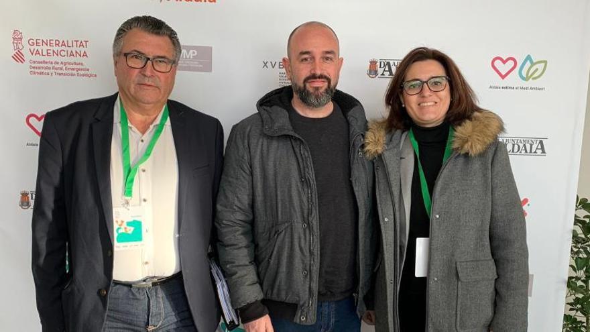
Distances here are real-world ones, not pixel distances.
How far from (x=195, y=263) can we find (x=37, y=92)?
147cm

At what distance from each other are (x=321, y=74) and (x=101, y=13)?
136 cm

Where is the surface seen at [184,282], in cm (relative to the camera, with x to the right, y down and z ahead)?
(-43, 45, 156)

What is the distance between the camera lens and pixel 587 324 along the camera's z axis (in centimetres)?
229

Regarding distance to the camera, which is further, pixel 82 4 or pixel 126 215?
pixel 82 4

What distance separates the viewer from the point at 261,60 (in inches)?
88.0

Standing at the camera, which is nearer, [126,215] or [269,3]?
[126,215]

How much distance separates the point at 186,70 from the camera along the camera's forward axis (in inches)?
87.9

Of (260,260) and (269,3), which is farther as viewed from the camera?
(269,3)

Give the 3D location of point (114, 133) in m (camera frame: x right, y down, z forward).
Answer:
(-0.72, -0.13, 1.59)

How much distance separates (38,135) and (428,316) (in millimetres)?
2219

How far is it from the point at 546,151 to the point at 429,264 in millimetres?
1297

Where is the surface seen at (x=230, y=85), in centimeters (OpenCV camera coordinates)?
(-36, -45, 225)

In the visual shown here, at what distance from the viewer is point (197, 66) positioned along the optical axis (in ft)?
7.31

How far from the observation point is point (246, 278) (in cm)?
157

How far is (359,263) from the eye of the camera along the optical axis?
162cm

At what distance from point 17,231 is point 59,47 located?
107 cm

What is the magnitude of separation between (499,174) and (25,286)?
2.57m

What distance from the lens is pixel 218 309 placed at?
1724 millimetres

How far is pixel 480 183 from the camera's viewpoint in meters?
1.48

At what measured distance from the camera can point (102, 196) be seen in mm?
1479
